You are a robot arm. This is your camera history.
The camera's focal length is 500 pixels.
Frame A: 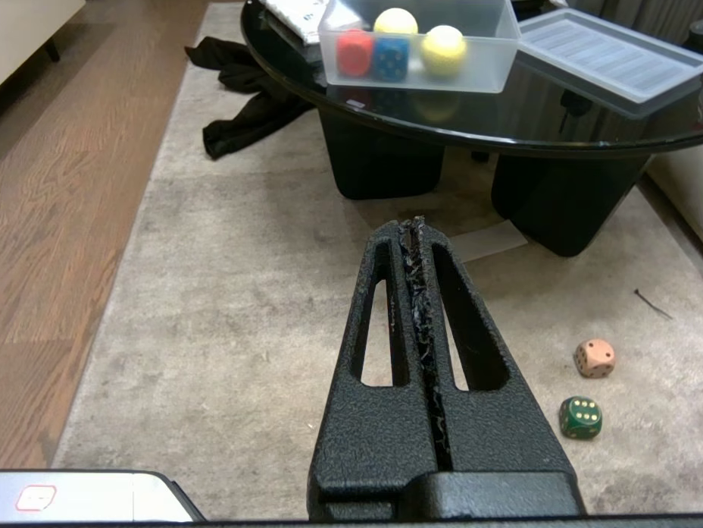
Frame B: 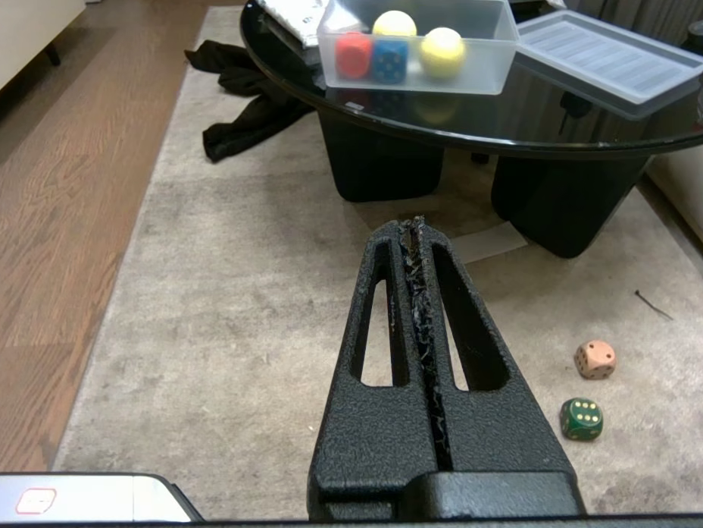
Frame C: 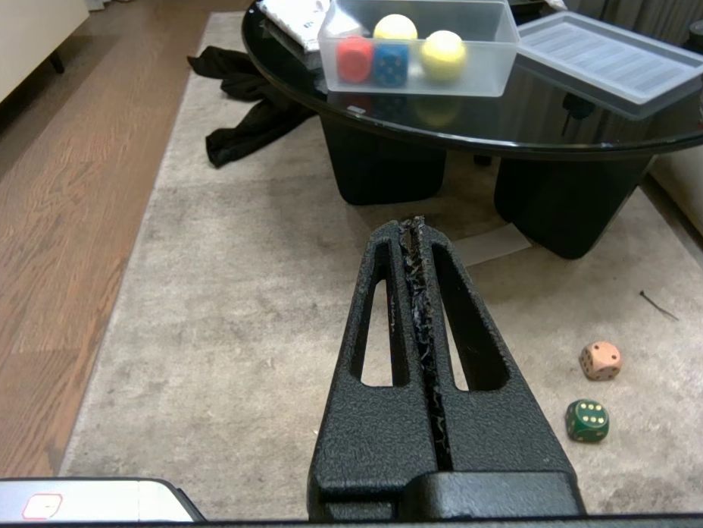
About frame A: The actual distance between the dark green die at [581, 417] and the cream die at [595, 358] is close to 4.7 inches.
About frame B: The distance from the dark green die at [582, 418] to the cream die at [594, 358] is 4.7 inches.
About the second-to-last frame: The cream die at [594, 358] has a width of 2.6 inches.
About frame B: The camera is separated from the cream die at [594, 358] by 31.4 inches.
